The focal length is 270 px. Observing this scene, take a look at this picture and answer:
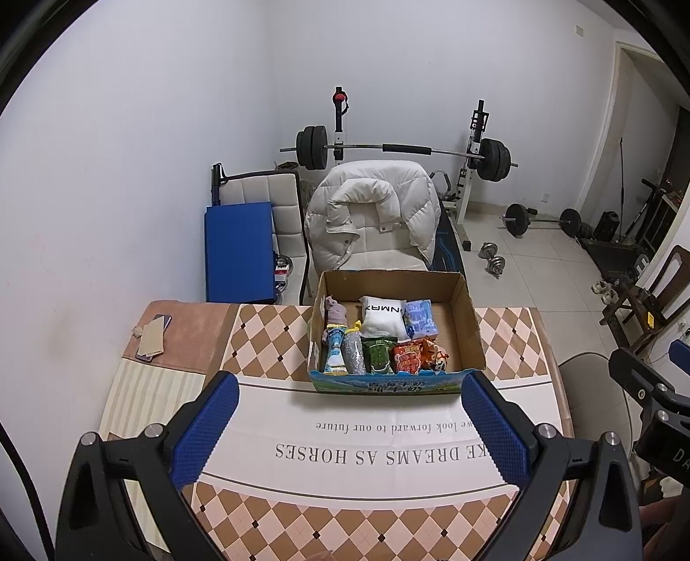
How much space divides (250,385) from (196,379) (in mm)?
143

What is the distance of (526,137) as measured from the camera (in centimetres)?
165.9

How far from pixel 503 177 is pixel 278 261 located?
1562mm

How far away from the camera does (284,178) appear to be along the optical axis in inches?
41.10

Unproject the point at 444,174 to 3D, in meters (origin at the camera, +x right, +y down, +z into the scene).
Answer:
(0.785, -0.851, 1.950)

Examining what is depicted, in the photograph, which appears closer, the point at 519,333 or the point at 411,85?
the point at 519,333

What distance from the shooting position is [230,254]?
1039 millimetres

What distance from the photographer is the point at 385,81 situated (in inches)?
60.63

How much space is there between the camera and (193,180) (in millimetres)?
896

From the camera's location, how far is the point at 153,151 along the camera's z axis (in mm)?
633

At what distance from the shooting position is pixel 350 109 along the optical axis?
5.600 ft

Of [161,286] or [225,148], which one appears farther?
[225,148]

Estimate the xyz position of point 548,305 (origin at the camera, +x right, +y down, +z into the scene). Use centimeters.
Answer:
(140.6, 15.6, 149.2)

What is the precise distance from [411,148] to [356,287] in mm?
1369

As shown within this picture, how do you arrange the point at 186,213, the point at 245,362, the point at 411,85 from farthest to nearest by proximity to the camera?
the point at 411,85 > the point at 186,213 > the point at 245,362

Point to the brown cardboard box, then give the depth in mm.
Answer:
(468, 314), 540 mm

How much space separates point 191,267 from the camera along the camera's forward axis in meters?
0.944

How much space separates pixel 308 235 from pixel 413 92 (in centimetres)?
139.5

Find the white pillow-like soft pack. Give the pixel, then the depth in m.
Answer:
(384, 316), 0.578 m
